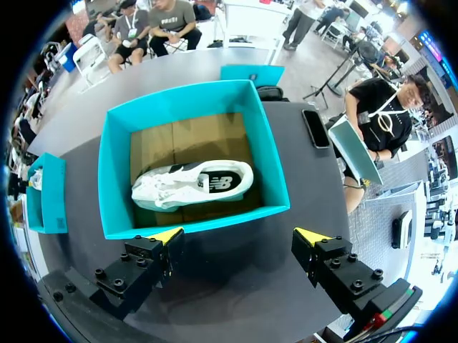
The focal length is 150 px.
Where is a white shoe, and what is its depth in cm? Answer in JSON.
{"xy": [194, 186], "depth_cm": 27.7}
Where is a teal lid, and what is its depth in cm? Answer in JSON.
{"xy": [250, 73], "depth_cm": 79.8}
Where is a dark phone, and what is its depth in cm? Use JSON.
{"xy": [314, 128], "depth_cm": 47.0}
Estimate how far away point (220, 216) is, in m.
0.364
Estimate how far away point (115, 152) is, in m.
0.280
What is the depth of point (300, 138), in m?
0.456
